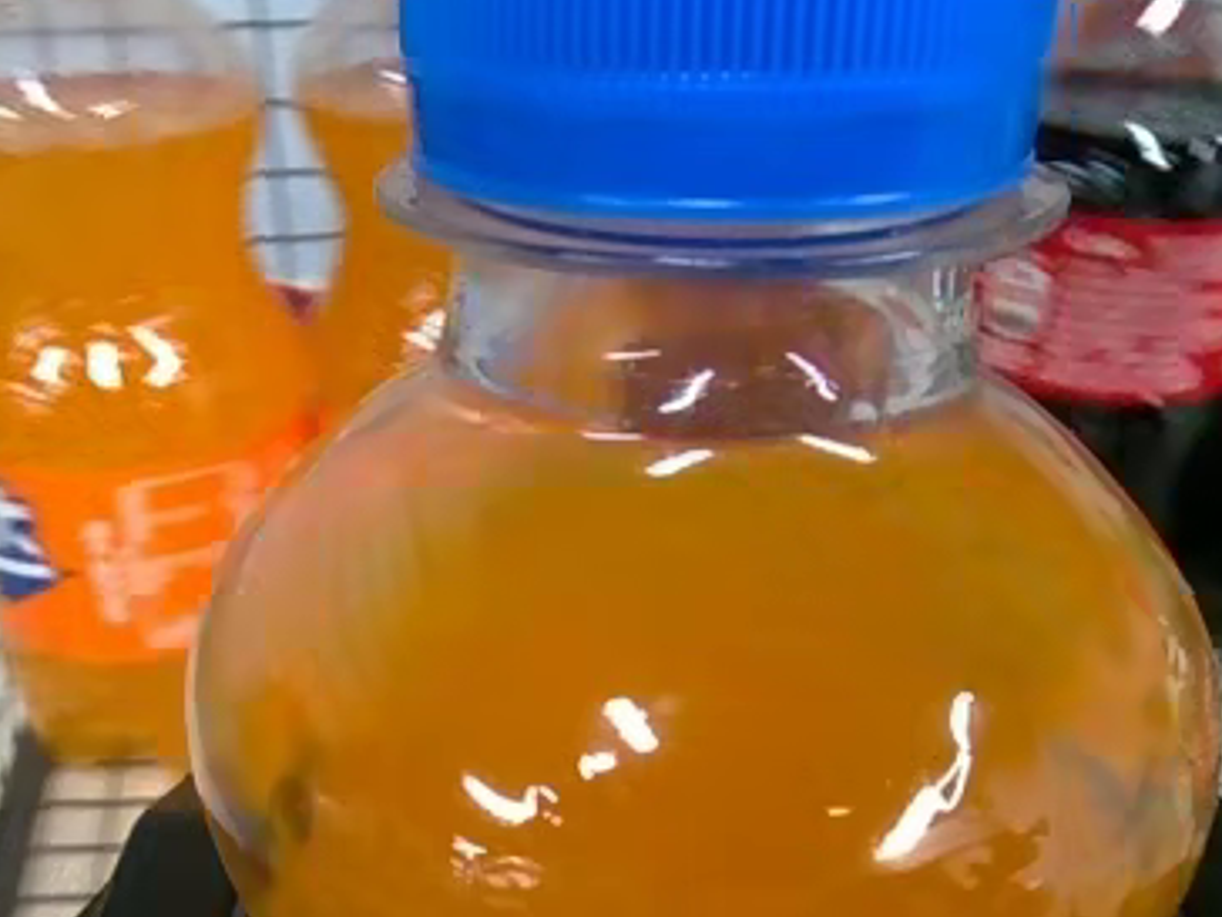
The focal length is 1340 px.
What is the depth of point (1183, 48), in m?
0.220
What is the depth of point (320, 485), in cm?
7.2
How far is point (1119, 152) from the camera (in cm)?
21.5
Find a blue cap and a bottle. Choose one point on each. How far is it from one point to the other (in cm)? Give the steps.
Blue cap: at (656, 28), depth ≈ 5.4 cm
Bottle: at (656, 784), depth ≈ 6.1 cm
Difference across the image ≈ 3.2 cm
Depth difference = 6.1 - 5.4 = 0.7 cm
Total distance = sqrt(difference across the image^2 + depth difference^2) = sqrt(3.2^2 + 0.7^2) = 3.3 cm
